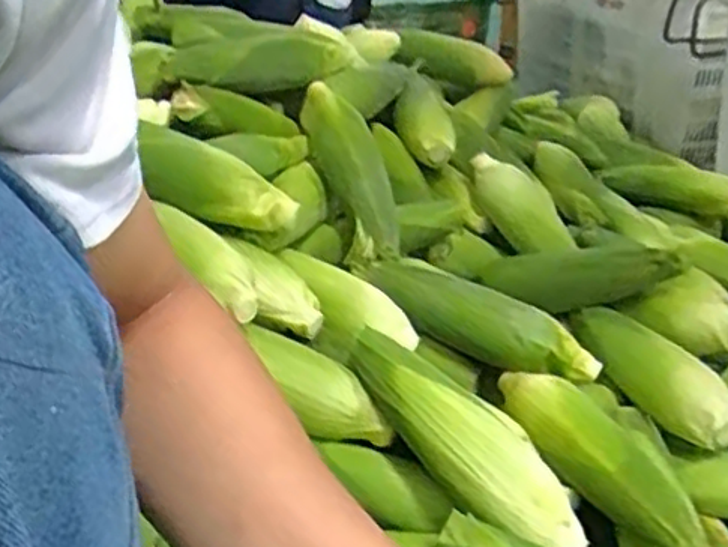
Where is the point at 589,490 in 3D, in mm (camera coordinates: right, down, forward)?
(176, 169, 661)

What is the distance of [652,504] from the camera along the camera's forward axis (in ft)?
2.05

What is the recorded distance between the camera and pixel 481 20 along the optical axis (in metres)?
2.70

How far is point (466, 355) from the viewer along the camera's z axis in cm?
80.6

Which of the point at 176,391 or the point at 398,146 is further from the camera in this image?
the point at 398,146

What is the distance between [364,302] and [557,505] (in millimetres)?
272

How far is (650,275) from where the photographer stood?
87.5 cm

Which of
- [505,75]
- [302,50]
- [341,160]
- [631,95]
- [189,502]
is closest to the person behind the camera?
[189,502]

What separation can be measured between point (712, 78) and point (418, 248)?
80.8 centimetres

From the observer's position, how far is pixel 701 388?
0.74 m

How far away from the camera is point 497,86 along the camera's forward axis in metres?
1.25

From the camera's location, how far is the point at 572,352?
78.4 centimetres

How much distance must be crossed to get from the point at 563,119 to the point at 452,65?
0.42 meters

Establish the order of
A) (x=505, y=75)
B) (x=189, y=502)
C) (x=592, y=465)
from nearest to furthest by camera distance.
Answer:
(x=189, y=502), (x=592, y=465), (x=505, y=75)

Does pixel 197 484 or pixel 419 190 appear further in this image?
pixel 419 190

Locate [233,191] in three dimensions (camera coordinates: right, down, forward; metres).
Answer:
(-0.122, -0.077, 0.778)

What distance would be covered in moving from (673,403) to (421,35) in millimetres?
749

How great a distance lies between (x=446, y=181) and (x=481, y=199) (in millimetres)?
51

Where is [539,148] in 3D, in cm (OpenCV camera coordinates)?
(26.9, -19.2, 129.4)

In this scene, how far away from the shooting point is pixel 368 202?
2.786 feet

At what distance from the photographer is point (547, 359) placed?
2.569ft

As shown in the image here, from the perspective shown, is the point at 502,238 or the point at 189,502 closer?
the point at 189,502

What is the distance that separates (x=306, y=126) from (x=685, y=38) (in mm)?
857
